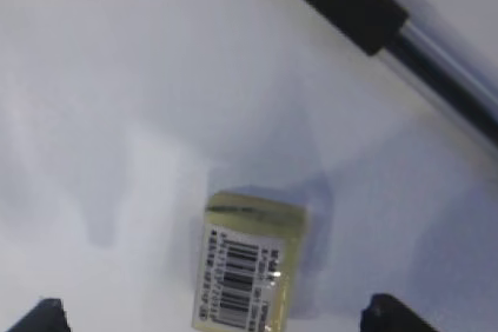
Where is the eraser @ (249,269) relative to my fingertips, in my own frame?
0.9 cm to the right, 0.4 cm up and 1.1 cm forward.

